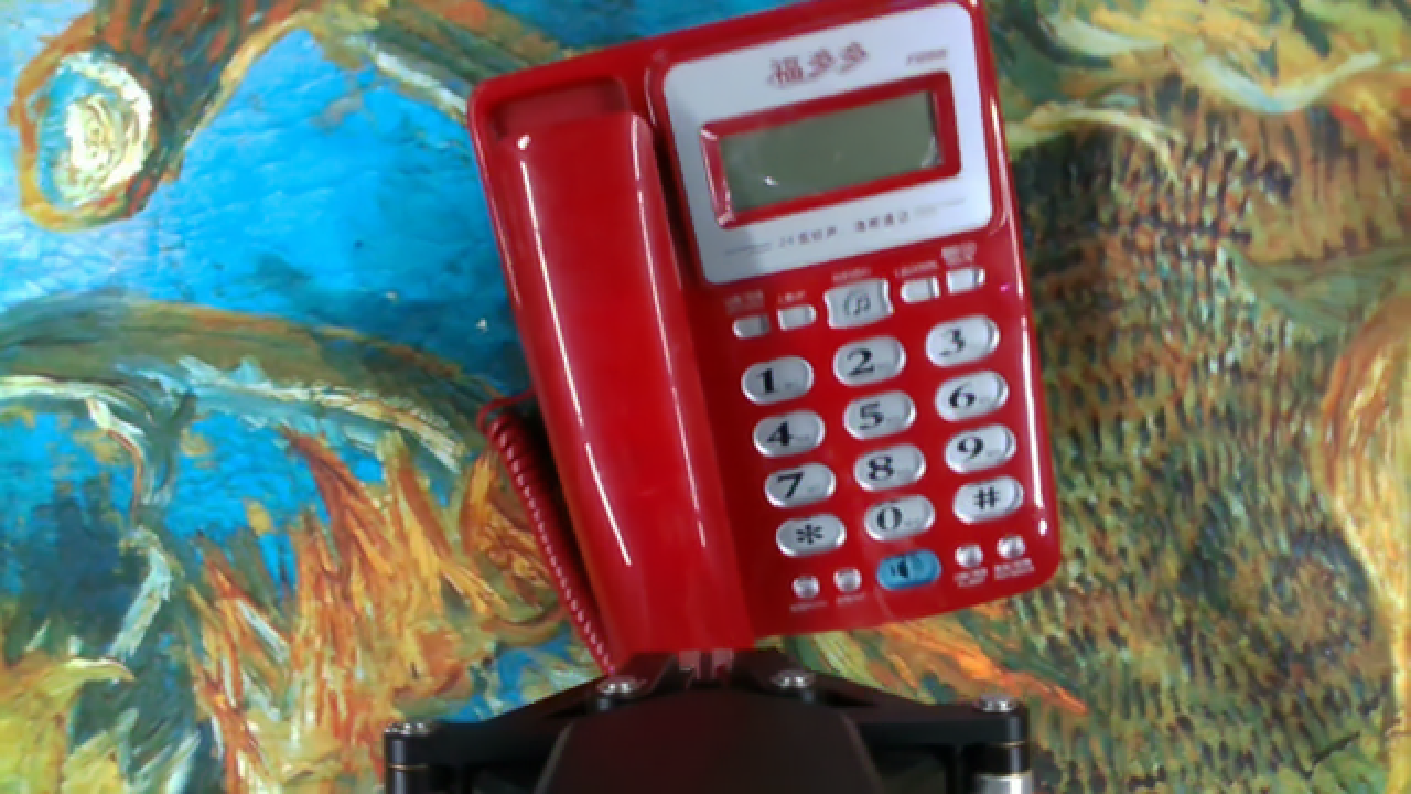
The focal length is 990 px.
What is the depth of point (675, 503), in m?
0.311
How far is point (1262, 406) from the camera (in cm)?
35.9
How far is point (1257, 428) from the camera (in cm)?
35.9
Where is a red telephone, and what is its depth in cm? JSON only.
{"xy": [746, 166], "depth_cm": 30.5}
